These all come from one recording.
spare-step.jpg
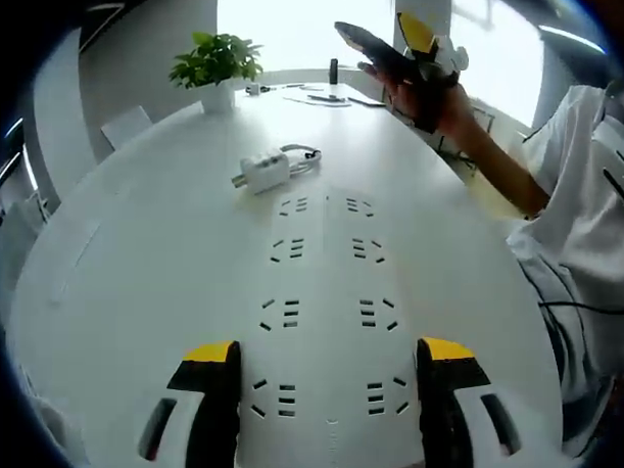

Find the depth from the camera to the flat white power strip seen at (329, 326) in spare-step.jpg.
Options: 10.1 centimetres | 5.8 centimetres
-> 10.1 centimetres
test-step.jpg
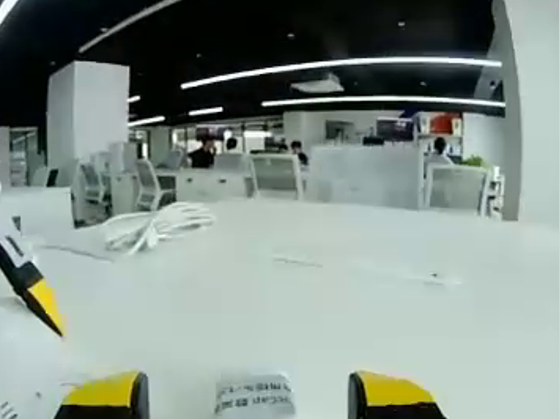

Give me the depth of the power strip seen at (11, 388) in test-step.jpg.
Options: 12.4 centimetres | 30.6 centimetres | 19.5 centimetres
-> 12.4 centimetres
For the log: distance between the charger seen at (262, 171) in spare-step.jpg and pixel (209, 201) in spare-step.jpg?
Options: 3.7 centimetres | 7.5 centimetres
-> 7.5 centimetres
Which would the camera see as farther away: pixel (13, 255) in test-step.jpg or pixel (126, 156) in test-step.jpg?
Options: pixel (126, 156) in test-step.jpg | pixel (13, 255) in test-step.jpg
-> pixel (126, 156) in test-step.jpg
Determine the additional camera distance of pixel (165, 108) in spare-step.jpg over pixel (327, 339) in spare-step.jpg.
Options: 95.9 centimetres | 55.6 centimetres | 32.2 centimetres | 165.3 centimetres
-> 165.3 centimetres
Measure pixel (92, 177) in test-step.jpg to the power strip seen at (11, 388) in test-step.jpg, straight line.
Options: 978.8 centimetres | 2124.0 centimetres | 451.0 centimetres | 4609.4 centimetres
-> 451.0 centimetres
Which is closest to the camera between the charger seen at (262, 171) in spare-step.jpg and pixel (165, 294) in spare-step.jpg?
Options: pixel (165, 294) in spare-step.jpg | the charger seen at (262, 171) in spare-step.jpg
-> pixel (165, 294) in spare-step.jpg
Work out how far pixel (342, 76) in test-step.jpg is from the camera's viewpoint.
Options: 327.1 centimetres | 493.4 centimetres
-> 493.4 centimetres
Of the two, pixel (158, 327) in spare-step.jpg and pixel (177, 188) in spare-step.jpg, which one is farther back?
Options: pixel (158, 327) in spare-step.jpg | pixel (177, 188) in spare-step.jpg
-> pixel (177, 188) in spare-step.jpg
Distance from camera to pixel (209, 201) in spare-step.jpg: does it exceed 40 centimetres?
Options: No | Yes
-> No
